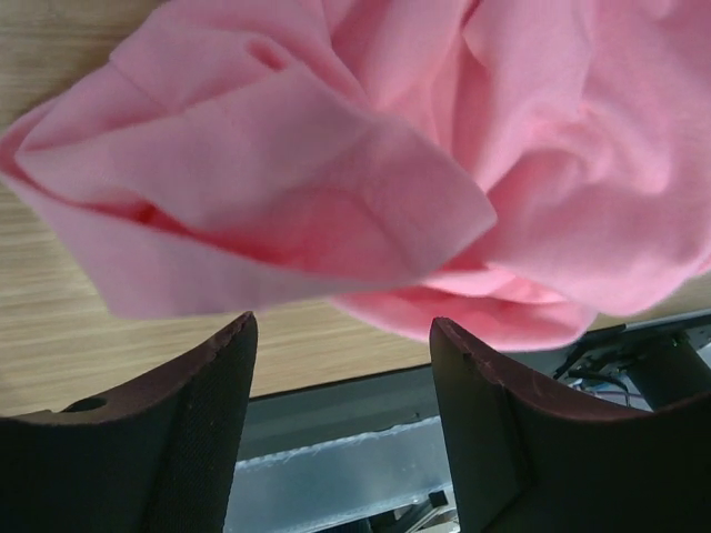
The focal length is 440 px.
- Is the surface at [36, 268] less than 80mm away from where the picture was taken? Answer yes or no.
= No.
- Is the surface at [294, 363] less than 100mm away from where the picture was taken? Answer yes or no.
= No.
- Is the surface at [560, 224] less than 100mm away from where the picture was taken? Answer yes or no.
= No.
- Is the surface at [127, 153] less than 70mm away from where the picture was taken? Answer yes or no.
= No.
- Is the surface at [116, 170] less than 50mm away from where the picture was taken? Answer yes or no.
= No.
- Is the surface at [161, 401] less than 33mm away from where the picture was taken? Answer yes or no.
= No.
